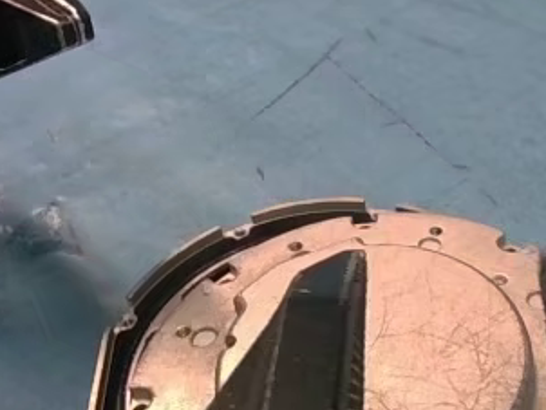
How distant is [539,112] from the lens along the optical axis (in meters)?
0.25

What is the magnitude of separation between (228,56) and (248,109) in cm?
4.2

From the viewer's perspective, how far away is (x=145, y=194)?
0.798ft

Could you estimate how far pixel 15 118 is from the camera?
0.29 m

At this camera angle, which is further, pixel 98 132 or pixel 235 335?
pixel 98 132

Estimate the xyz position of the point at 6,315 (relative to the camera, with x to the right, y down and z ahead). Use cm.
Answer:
(-7.4, 3.1, 21.0)

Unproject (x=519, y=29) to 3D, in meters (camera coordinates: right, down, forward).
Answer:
(0.106, -0.076, 0.295)

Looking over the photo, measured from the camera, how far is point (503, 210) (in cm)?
21.4

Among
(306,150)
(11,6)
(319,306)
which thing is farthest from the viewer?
(306,150)

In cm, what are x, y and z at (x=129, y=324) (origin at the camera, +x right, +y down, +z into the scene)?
(-3.1, 2.6, 16.2)

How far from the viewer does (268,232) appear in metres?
0.18

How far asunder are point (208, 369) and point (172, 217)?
9.1 centimetres

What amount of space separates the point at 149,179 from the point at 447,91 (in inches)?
4.54

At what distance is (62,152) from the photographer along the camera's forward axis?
268 millimetres

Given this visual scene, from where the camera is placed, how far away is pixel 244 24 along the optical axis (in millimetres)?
329

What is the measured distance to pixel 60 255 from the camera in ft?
0.74

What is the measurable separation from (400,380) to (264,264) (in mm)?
50

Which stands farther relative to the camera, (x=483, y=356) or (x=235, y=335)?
(x=235, y=335)

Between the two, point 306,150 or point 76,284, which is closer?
point 76,284

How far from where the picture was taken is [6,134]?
28.3 centimetres

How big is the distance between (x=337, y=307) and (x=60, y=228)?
0.17 meters

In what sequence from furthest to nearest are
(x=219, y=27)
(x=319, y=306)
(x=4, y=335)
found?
(x=219, y=27) → (x=4, y=335) → (x=319, y=306)

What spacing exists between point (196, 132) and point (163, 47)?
7.2 centimetres
